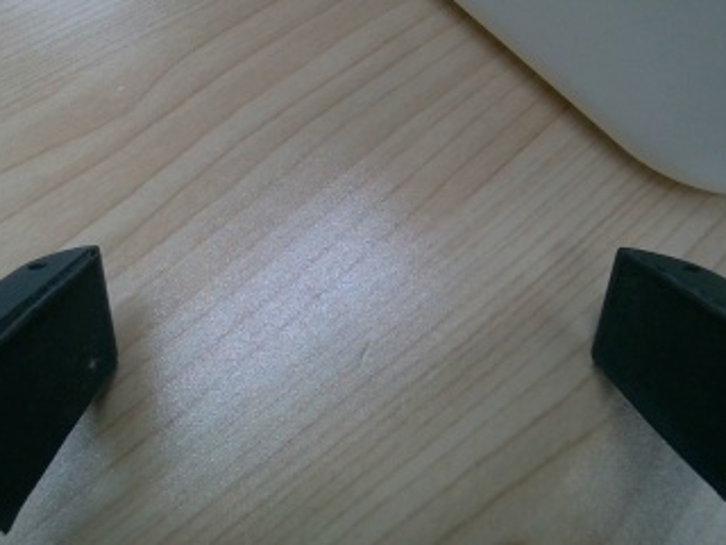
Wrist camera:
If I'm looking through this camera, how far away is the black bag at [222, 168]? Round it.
not in frame
At which pixel can you see the table, and how far away, in cm?
[293, 296], 10cm
Not the pixel distance, the real one: how far is point [330, 484] from point [187, 380]? Round it.
3cm
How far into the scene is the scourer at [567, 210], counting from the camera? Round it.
not in this picture
